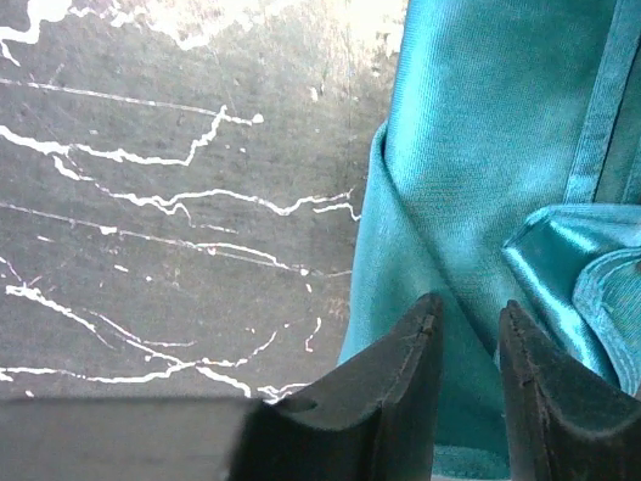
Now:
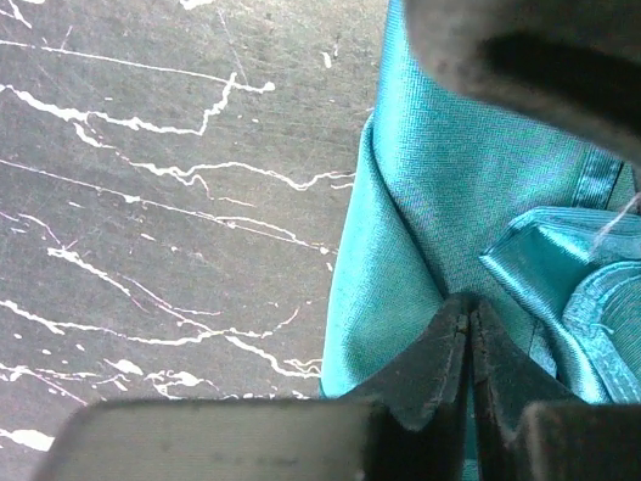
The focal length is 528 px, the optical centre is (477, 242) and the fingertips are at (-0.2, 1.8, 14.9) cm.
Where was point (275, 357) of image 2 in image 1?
[248, 385]
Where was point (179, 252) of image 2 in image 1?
[154, 282]
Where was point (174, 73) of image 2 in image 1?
[164, 107]
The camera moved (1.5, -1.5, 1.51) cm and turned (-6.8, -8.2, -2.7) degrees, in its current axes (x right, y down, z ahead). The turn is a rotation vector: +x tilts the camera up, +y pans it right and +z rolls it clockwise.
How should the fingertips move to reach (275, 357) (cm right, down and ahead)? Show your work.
In image 1: (248, 385)
Lens distortion: small
Corrected for the turn = (248, 385) rotated by (6.8, 8.2, 2.7) degrees = (333, 306)
Shift in x = 333 - 275 = 58 px
Pixels from centre = 333 - 477 = -144 px
Depth = (focal length × move right - pixels from centre × move ahead) / shift = (528 × 1.5 - (-144) × 1.51) / 58 = (792 - (-217.44)) / 58 = 1009.44 / 58 = 17.4 cm
Right of the camera = (x - centre x) × depth / focal length = (275 - 477) × 17.4 / 528 = -6.7 cm
Down from the camera = (y - centre y) × depth / focal length = (357 - 242) × 17.4 / 528 = 3.8 cm
Offset = (right, down, depth) - fingertips = (-6.7, 3.8, 17.4) - (-0.2, 1.8, 14.9) = (-6.5, 2.0, 2.5) cm
Is that point where the fingertips would close? no
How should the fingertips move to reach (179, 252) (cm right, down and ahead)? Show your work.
In image 1: (154, 282)
Lens distortion: small
Corrected for the turn = (154, 282) rotated by (6.8, 8.2, 2.7) degrees = (250, 206)
Shift in x = 250 - 179 = 71 px
Pixels from centre = 250 - 477 = -227 px
Depth = (focal length × move right - pixels from centre × move ahead) / shift = (528 × 1.5 - (-227) × 1.51) / 71 = (792 - (-342.77)) / 71 = 1134.77 / 71 = 16.0 cm
Right of the camera = (x - centre x) × depth / focal length = (179 - 477) × 16.0 / 528 = -9.0 cm
Down from the camera = (y - centre y) × depth / focal length = (252 - 242) × 16.0 / 528 = 0.3 cm
Offset = (right, down, depth) - fingertips = (-9.0, 0.3, 16.0) - (-0.2, 1.8, 14.9) = (-8.8, -1.5, 1.1) cm
Is that point where the fingertips would close? no
